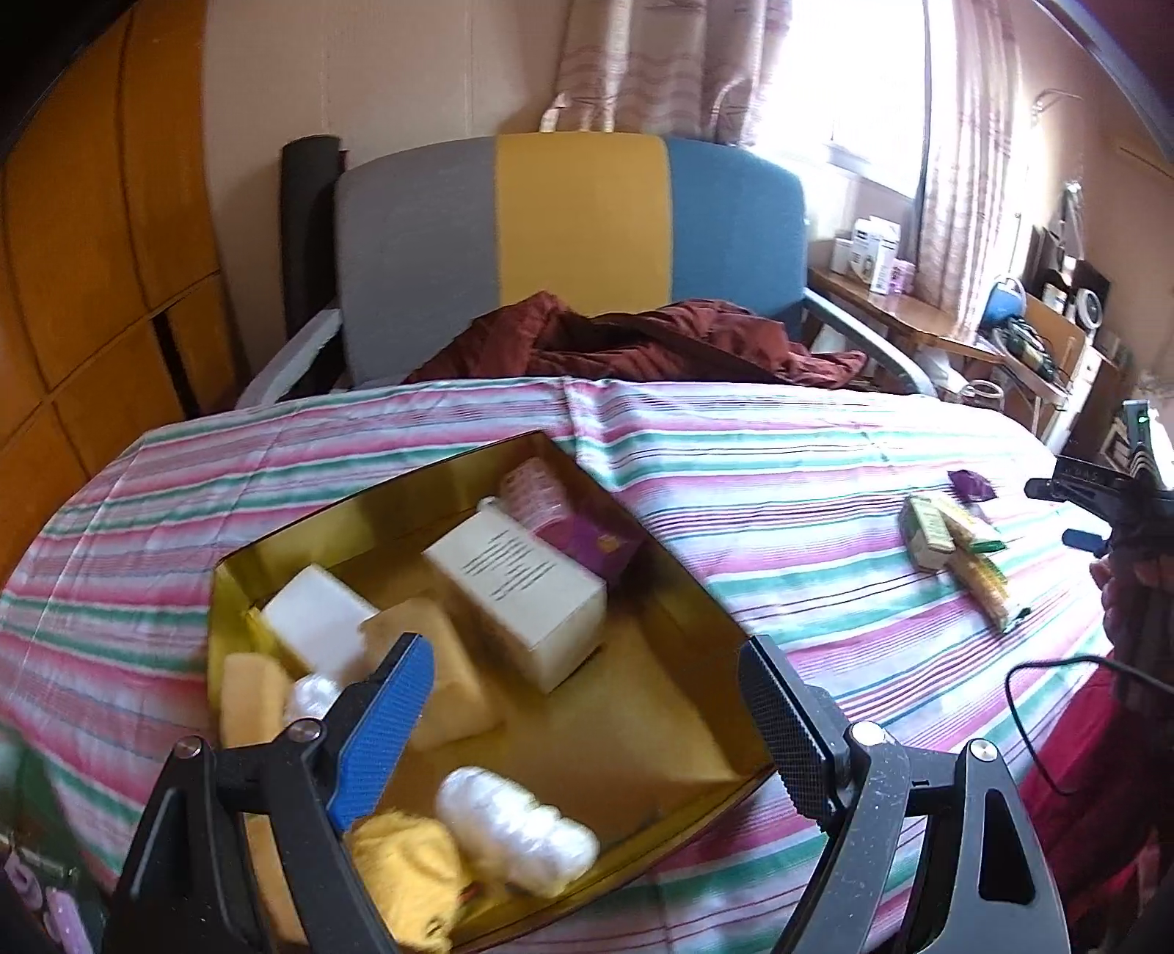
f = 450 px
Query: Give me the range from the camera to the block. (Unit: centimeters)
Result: 25.3cm.
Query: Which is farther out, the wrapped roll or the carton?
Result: The carton.
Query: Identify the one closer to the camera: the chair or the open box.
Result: The open box.
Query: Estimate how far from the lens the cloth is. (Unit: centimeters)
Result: 60.9cm.
